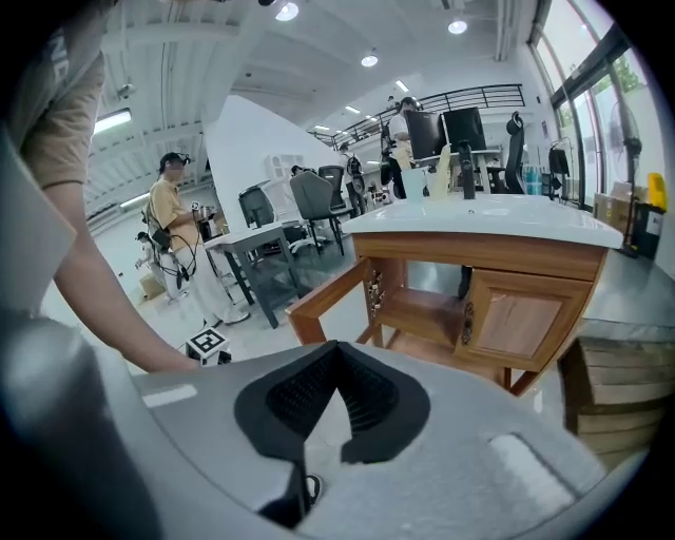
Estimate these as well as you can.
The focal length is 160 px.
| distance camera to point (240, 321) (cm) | 137.0 |
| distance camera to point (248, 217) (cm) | 220.8 |
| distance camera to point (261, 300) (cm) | 110.2 |
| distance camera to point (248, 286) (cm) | 166.8 |
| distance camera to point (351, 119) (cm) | 489.4 |
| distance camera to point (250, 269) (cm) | 102.4 |
